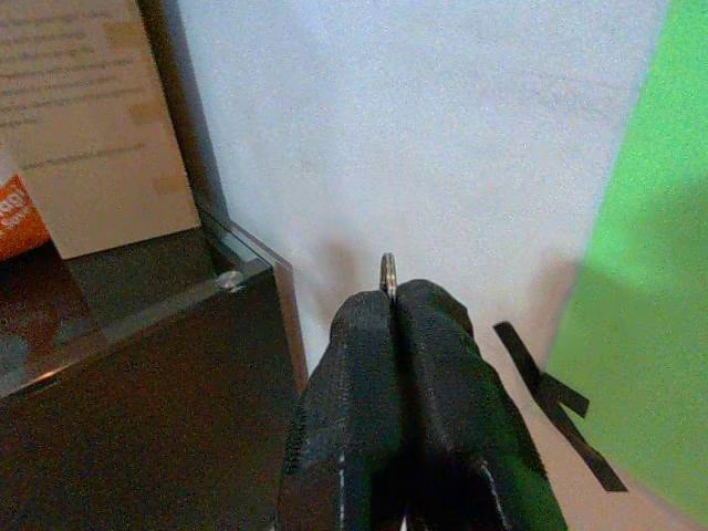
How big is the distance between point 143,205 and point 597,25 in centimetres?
51.2

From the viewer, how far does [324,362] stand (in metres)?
0.071

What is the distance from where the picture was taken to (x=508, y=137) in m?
0.234

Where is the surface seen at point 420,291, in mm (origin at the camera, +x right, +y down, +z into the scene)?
(14, 6, 90)

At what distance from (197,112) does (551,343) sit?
497 millimetres

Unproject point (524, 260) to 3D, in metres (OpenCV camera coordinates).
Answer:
(0.099, 0.000, 0.256)

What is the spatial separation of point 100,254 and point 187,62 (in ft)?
0.843

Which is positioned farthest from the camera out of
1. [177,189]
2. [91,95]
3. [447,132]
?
[177,189]

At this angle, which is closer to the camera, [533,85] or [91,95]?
[533,85]

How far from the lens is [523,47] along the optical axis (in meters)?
0.207

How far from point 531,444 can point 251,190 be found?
1.681 ft

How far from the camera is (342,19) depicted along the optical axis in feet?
0.987

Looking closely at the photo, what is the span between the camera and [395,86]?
0.936 ft

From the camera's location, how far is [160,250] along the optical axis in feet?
1.823

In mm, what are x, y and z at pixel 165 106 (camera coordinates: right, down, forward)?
(-212, -174, 504)

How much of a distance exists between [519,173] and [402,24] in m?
0.112

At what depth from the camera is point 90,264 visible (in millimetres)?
537

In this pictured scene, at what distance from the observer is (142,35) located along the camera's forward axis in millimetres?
458

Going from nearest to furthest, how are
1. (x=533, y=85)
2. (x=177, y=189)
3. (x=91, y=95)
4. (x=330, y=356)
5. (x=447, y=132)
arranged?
(x=330, y=356) → (x=533, y=85) → (x=447, y=132) → (x=91, y=95) → (x=177, y=189)

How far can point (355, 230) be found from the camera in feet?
1.319

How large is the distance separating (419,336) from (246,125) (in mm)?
460

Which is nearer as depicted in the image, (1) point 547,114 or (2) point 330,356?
(2) point 330,356

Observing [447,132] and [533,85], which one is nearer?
[533,85]
